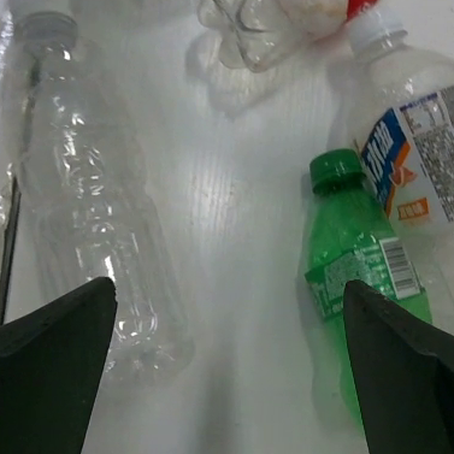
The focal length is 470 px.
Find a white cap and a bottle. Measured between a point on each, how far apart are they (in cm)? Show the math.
White cap: at (381, 22), depth ≈ 27.1 cm
Bottle: at (92, 211), depth ≈ 27.4 cm
Difference in the image plane ≈ 20.0 cm
Depth difference = 27.4 - 27.1 = 0.3 cm
Straight-line distance = √(difference in the image plane² + depth difference²) = √(20.0² + 0.3²) = 20.0 cm
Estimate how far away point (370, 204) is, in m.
0.270
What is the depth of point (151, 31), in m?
0.290
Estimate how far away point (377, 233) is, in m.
0.250
